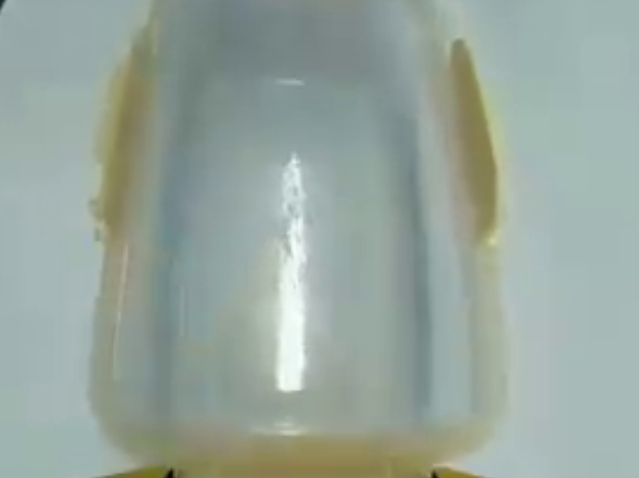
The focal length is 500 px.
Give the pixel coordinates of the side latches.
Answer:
(474, 136)

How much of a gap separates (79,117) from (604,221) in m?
0.272

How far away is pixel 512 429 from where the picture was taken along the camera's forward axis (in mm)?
187

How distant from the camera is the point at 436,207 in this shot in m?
0.194

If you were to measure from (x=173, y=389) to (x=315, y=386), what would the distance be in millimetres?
50

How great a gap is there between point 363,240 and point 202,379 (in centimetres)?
7.8

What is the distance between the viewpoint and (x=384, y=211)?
19.2 centimetres

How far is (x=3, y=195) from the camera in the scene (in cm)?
20.3

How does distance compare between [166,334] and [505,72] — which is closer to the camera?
[166,334]

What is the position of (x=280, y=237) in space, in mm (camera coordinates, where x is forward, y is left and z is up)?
(186, 15, 0)

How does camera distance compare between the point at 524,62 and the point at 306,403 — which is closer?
the point at 306,403

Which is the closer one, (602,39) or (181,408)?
(181,408)

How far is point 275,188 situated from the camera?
0.632 feet

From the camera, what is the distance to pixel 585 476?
0.593 ft

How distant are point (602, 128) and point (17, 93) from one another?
328 millimetres

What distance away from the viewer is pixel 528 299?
0.684 ft

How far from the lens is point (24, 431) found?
0.547 ft

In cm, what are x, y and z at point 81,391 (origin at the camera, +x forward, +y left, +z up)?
(17.6, 9.4, -6.2)
